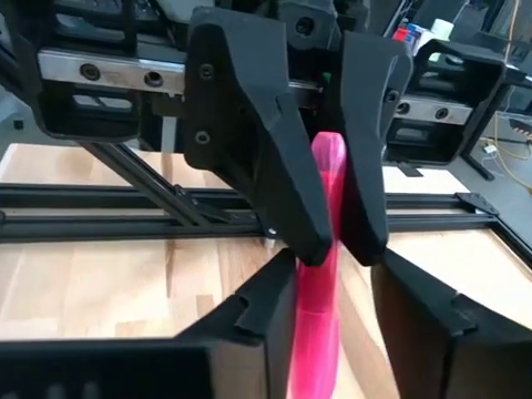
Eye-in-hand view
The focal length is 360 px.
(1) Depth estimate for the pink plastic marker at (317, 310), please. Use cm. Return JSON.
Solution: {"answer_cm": 10.3}
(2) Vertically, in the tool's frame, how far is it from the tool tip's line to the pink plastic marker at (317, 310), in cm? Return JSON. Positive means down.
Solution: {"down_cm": 1.1}
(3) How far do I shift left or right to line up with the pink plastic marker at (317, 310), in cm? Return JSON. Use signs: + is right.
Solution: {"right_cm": -0.6}
